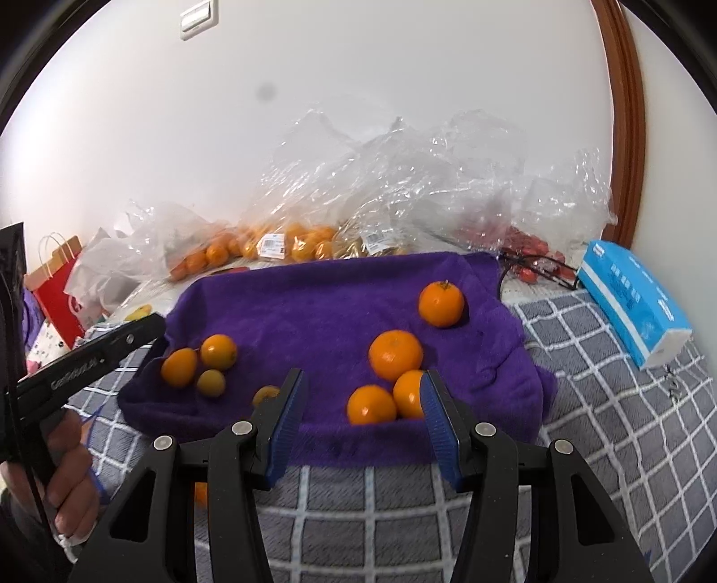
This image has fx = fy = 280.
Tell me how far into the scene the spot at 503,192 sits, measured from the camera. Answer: The spot at 503,192 sits 26.3 cm from the camera.
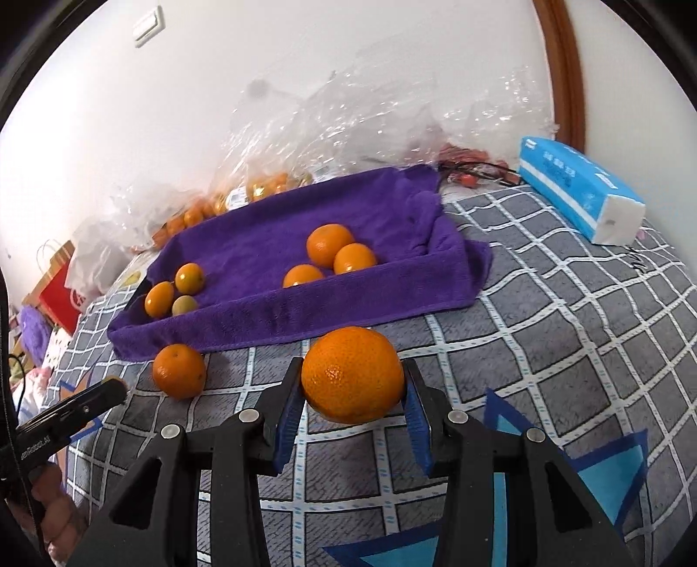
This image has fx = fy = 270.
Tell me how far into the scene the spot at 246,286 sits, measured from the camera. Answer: The spot at 246,286 sits 23.8 cm from the camera.
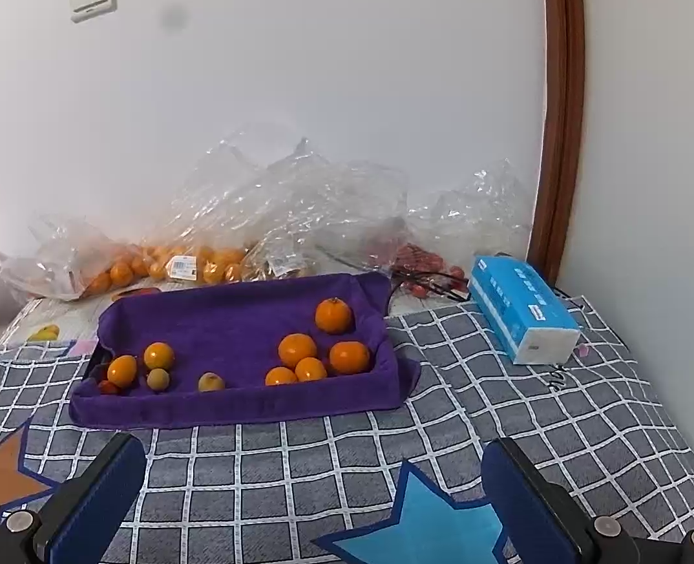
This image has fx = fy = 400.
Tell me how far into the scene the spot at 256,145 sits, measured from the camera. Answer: The spot at 256,145 sits 61.3 cm from the camera.
